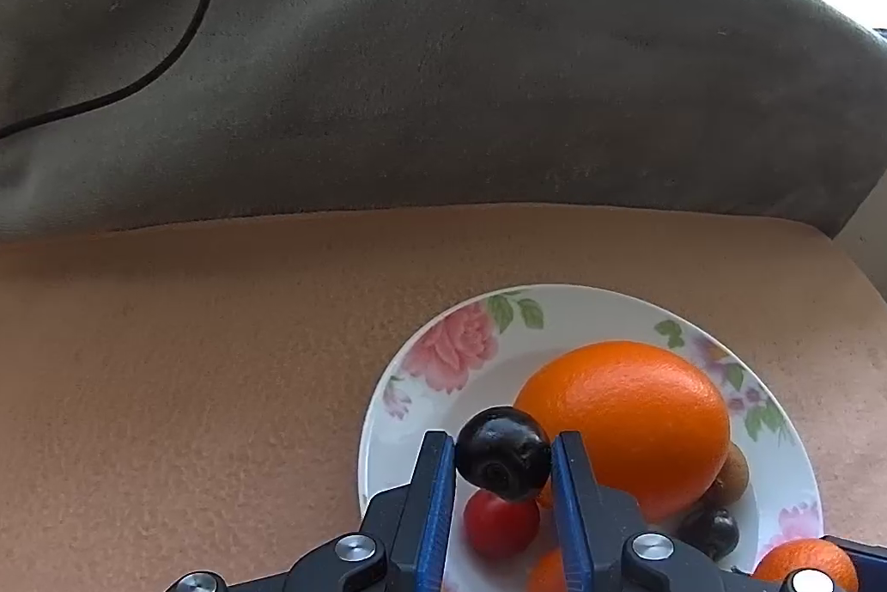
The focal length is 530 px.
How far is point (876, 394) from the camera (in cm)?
28.4
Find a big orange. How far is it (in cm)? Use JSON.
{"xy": [649, 417], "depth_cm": 15.1}
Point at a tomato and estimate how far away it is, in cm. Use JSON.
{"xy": [501, 529], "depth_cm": 15.7}
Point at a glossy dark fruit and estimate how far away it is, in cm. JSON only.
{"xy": [501, 444], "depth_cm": 11.6}
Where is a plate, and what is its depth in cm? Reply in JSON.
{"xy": [472, 358], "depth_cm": 20.4}
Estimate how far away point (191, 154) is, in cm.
18.3
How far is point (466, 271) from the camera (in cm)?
25.7
